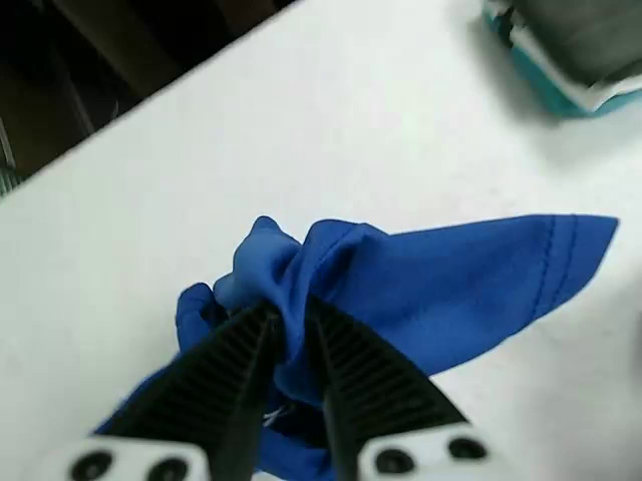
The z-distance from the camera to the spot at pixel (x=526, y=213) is thirty-five centimetres.
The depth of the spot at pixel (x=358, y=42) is forty centimetres.
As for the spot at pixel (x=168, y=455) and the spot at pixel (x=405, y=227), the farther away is the spot at pixel (x=405, y=227).
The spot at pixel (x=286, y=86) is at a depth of forty centimetres.
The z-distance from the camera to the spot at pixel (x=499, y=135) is thirty-six centimetres.
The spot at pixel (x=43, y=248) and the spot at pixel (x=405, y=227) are thirty-two centimetres apart.
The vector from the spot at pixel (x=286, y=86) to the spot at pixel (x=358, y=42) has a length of seven centimetres.
